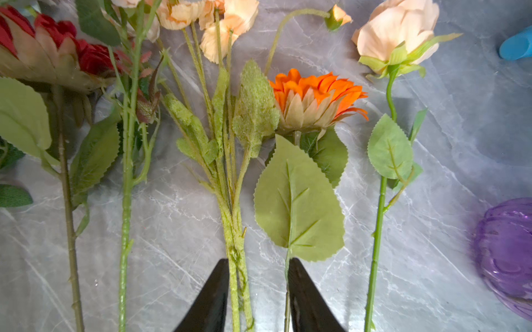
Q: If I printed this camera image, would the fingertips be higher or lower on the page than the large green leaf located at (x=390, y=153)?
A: The fingertips are lower in the camera image.
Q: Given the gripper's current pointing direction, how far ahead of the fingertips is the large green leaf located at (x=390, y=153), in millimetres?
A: About 93 millimetres along the axis.
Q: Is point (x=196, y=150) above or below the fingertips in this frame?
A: In the frame, point (x=196, y=150) is above the fingertips.
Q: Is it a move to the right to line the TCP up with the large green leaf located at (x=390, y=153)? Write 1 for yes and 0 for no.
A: 1
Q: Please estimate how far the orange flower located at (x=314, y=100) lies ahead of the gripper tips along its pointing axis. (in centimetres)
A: Something like 7.1 centimetres.
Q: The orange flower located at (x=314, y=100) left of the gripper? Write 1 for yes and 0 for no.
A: 0
